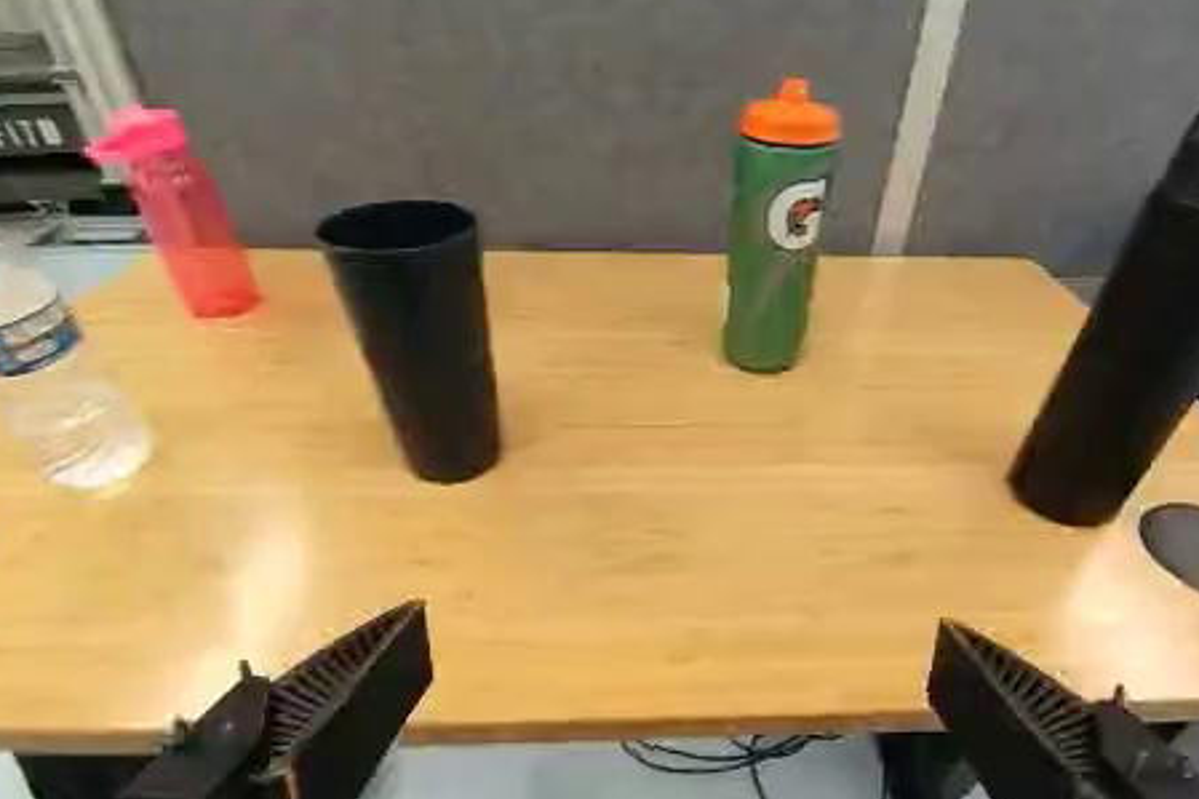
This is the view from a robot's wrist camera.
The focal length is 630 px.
lens-to-ribbed orange cap near 781,121 distance - 45 cm
max dimension of the black tumbler near 401,257 - 18 cm
the black tumbler near 401,257 width estimate - 7 cm
